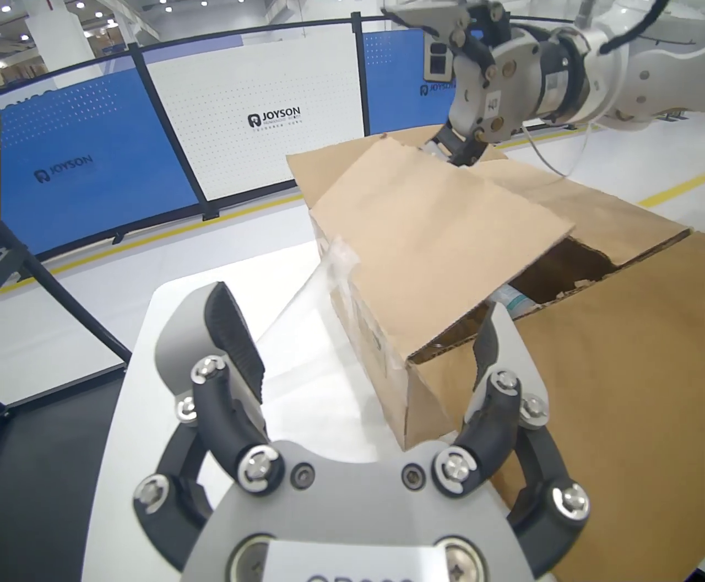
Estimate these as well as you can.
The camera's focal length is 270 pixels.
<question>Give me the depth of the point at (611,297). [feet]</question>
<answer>0.5</answer>
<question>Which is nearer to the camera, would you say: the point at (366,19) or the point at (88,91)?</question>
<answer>point at (88,91)</answer>
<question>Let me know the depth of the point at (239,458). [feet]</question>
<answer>0.2</answer>
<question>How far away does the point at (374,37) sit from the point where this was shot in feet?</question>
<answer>6.2</answer>
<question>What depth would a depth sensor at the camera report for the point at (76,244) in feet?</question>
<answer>6.2</answer>
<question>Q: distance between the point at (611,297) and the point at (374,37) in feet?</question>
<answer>8.5</answer>
